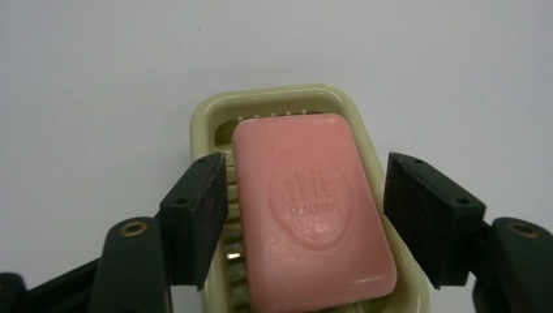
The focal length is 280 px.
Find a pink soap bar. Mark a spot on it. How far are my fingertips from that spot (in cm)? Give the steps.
Where the fingertips would meet: pixel (300, 175), depth ≈ 11.4 cm
Pink soap bar: pixel (321, 265), depth ≈ 9.5 cm
Ahead = object depth − fingertip depth = 9.5 − 11.4 = -1.9 cm
Right of the fingertips ≈ 0.6 cm
Down from the fingertips ≈ 2.9 cm
Distance = √(ahead² + right² + down²) = √((-1.9)² + 0.6² + 2.9²) = 3.5 cm
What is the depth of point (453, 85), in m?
0.204
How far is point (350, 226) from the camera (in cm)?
10.2
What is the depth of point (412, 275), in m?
0.111
